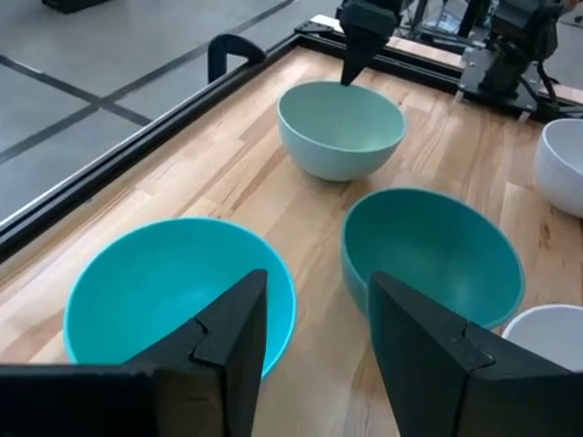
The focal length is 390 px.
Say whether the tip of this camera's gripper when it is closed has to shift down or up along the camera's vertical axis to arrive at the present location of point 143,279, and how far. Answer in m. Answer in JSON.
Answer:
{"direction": "down", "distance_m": 0.027}

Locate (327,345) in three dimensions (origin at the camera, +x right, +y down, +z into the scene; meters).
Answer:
(0.030, 0.107, 0.330)

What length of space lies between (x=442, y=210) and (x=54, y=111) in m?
2.224

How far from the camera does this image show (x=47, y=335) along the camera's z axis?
308 mm

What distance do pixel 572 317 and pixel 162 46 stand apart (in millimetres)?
2933

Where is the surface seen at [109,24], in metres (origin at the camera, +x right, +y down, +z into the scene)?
(-1.336, -1.424, 2.866)

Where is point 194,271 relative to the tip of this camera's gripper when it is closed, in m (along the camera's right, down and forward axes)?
(-0.089, 0.024, 0.215)

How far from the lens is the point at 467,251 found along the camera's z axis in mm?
364

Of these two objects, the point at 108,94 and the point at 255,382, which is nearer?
the point at 255,382

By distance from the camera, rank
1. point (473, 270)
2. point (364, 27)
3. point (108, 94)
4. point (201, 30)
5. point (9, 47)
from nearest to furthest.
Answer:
point (473, 270) < point (364, 27) < point (108, 94) < point (9, 47) < point (201, 30)

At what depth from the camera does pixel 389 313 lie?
0.089m

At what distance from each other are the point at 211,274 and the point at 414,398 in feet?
0.872

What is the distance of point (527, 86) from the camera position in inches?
24.79

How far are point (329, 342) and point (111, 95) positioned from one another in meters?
2.282

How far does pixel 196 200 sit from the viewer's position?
1.414 feet

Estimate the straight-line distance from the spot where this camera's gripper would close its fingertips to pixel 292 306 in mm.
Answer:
163

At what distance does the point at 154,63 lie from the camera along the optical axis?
8.253 feet

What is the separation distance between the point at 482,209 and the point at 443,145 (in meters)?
0.132

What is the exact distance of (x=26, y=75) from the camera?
7.330ft

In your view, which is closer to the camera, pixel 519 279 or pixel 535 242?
pixel 519 279

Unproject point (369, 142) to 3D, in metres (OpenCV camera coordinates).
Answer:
(0.099, -0.096, 0.498)

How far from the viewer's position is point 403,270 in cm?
37.6

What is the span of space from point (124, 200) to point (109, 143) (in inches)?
65.18

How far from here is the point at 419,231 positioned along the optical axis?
38.4 centimetres

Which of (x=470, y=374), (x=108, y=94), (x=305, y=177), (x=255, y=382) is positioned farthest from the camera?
(x=108, y=94)

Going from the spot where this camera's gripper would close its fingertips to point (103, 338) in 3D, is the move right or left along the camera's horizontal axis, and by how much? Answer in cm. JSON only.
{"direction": "left", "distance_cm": 13.7}
